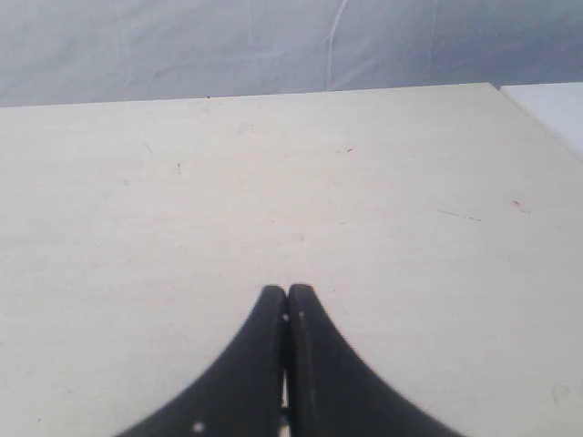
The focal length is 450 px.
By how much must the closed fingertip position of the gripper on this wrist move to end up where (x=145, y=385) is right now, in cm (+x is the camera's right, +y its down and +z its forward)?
(-9.2, 8.7, 17.0)

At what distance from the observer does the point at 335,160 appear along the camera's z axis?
509mm

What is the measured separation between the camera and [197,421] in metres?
0.06

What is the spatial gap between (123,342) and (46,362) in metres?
0.05

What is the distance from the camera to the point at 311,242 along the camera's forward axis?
39.7cm

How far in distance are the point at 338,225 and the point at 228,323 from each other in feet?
0.47

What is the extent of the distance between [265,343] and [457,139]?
513mm

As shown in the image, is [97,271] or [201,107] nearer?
[97,271]

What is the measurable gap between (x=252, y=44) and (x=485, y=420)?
2.162 ft

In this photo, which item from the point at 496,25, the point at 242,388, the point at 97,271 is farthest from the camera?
the point at 496,25

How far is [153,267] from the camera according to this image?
0.38 metres

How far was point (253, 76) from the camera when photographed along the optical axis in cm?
79.4

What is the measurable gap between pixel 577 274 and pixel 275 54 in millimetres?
576

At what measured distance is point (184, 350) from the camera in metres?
0.31

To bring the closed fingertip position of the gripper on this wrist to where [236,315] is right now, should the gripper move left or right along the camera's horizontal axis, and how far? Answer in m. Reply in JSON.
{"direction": "left", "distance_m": 0.039}

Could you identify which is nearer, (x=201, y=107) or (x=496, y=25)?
(x=201, y=107)

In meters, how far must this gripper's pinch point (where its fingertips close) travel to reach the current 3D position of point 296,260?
0.26

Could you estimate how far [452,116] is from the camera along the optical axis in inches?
23.43

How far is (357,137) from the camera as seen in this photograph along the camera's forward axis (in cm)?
55.2

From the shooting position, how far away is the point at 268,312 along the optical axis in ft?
0.32

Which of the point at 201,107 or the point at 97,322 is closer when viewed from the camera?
the point at 97,322

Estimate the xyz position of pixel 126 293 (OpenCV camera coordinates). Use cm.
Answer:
(-12.8, 7.3, 35.2)

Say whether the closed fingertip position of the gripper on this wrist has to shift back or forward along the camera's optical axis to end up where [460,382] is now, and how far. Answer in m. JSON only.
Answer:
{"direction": "forward", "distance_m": 0.169}

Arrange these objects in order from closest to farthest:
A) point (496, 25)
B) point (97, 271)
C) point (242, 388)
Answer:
point (242, 388)
point (97, 271)
point (496, 25)

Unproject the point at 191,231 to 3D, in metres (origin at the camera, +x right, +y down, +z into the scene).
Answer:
(-0.090, 0.029, 0.411)

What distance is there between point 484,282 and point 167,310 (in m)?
0.25

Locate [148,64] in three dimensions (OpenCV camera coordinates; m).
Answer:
(-0.242, -0.233, 0.774)
